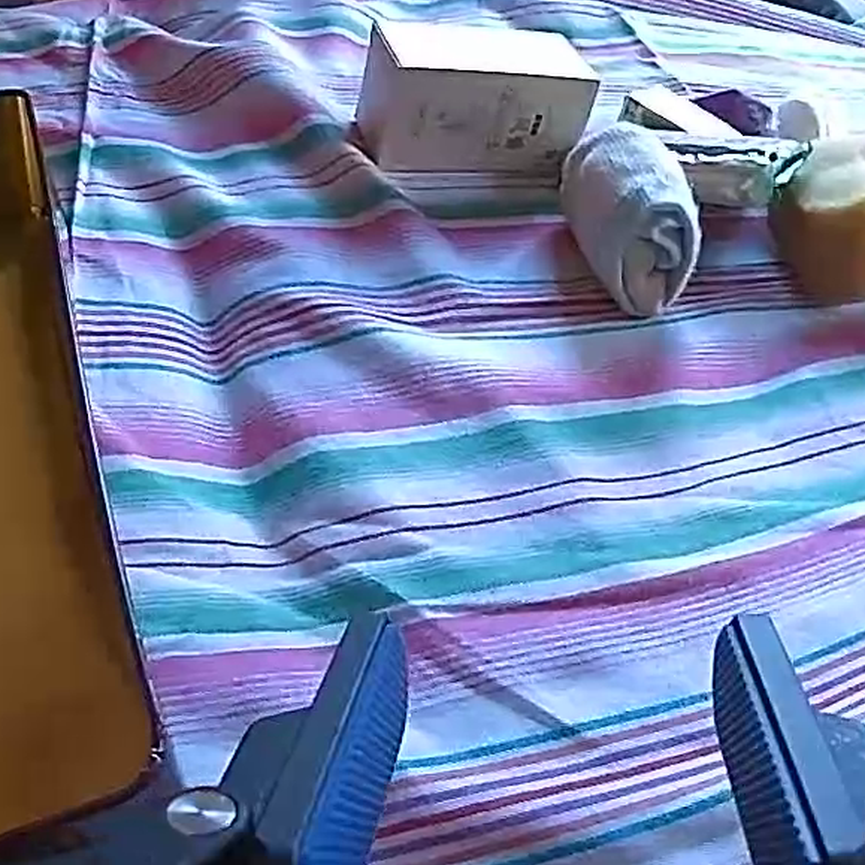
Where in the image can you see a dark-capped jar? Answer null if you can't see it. null
Where in the image can you see a rolled grey cloth? Answer null if you can't see it. column 631, row 217
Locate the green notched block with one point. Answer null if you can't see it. null
Give a pixel on a white box, and its distance along the optical axis in inches. Answer null if you can't see it. column 483, row 97, 15 inches
